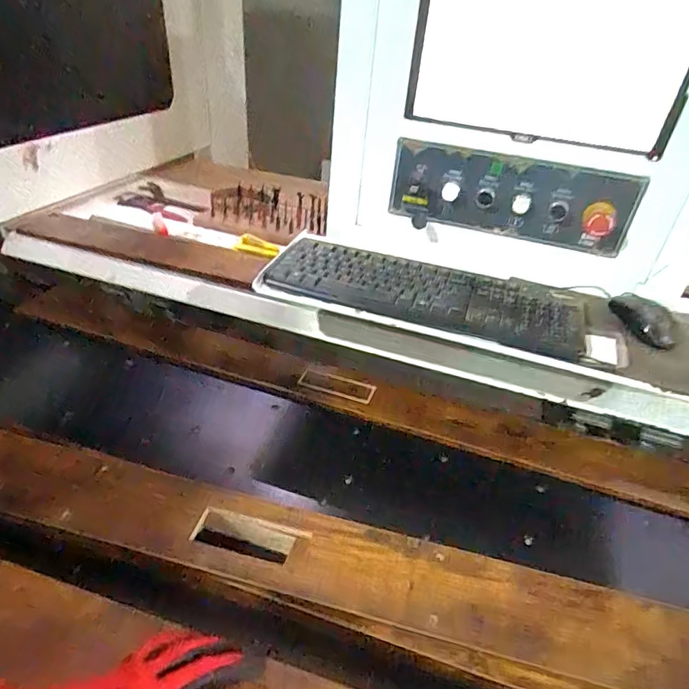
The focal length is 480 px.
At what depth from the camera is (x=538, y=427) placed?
2.492ft

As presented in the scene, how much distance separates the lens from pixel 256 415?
0.827 meters

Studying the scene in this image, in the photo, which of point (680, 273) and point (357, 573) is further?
point (680, 273)

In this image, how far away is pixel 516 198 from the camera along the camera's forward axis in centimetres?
74.8

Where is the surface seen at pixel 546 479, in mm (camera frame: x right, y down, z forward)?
(299, 199, 713)

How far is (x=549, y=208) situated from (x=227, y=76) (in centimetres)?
114.7

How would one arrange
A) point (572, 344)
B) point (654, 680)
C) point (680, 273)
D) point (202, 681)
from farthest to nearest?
point (680, 273) > point (572, 344) > point (654, 680) > point (202, 681)

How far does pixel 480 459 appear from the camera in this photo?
0.737m

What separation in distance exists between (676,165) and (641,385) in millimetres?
333

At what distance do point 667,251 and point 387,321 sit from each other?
45.5cm

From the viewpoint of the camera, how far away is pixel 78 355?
900mm

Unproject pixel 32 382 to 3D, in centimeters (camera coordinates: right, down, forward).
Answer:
(-58.0, 7.0, 89.7)

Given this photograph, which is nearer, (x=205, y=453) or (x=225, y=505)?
(x=225, y=505)

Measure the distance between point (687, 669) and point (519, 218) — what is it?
1.948 feet

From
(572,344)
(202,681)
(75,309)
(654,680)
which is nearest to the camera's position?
(202,681)

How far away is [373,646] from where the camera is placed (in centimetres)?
48.8

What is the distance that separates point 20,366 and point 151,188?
0.530 m

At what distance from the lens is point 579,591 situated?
1.687 ft

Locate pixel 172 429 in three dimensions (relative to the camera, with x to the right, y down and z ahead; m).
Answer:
(-0.310, 0.154, 0.874)

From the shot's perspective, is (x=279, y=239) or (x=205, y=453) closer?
(x=205, y=453)

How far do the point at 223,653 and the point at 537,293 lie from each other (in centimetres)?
58.9

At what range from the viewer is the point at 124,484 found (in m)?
0.589

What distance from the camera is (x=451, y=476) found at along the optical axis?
74.2 centimetres
